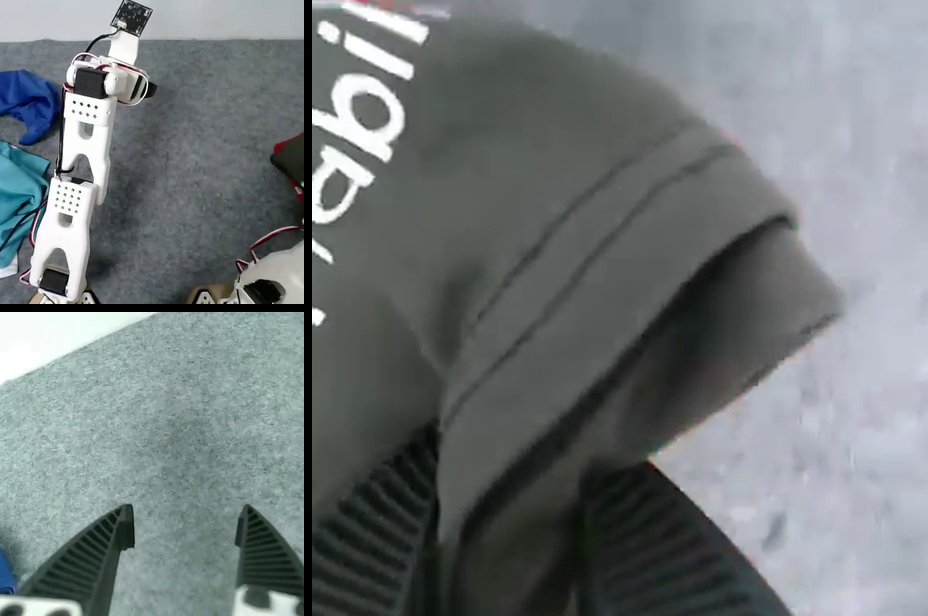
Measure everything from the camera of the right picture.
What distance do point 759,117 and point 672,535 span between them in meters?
0.145

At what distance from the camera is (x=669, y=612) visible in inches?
3.43

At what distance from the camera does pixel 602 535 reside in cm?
10.2

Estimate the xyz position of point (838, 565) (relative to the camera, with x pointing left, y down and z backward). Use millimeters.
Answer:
(-62, 74, -215)

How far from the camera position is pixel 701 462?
0.208 metres

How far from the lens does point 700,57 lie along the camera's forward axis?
0.210 m

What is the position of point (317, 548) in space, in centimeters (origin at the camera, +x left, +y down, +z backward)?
(3.7, 3.0, -8.9)

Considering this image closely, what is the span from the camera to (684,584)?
0.092 meters

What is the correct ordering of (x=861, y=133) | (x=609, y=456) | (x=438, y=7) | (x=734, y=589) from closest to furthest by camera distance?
(x=734, y=589) → (x=609, y=456) → (x=438, y=7) → (x=861, y=133)

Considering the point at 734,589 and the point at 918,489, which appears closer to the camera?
the point at 734,589

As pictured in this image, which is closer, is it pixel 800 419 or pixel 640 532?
pixel 640 532

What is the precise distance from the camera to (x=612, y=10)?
205 mm

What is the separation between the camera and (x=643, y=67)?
0.207 meters

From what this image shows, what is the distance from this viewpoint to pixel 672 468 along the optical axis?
0.207 meters

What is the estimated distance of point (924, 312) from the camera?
0.221m

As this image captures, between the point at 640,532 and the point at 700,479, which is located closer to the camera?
the point at 640,532

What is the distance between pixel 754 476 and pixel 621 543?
11.9 cm

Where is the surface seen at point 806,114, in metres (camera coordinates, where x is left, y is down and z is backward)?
(-0.053, -0.055, -0.215)

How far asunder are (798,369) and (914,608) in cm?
7.7

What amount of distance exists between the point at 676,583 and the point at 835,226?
0.486 feet

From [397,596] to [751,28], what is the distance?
0.181 m

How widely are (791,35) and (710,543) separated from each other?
16.3 centimetres

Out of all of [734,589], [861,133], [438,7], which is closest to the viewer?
[734,589]
